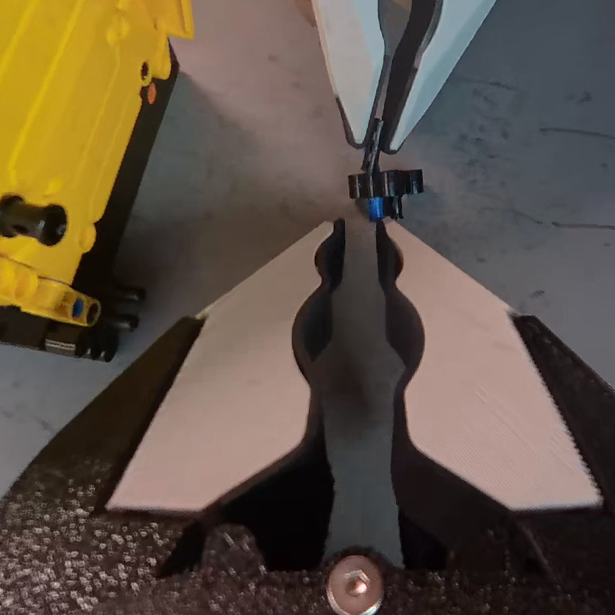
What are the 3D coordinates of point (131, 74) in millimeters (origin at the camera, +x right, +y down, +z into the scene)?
(-44, -61, 129)

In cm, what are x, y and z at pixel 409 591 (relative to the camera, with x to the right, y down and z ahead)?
(1.1, 3.0, 5.3)

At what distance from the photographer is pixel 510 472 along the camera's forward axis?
0.067 meters

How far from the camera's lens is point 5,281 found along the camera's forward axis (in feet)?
0.338

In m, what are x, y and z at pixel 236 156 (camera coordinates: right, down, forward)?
(-0.023, -0.053, 0.170)

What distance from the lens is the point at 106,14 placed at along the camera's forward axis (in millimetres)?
112

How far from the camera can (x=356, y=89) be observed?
0.435 feet

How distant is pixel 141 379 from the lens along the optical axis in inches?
3.45

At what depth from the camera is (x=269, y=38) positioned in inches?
7.03

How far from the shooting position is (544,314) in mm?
156

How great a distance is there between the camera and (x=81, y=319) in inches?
5.32

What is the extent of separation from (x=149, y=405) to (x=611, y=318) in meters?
0.147

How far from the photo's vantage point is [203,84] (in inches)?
6.91
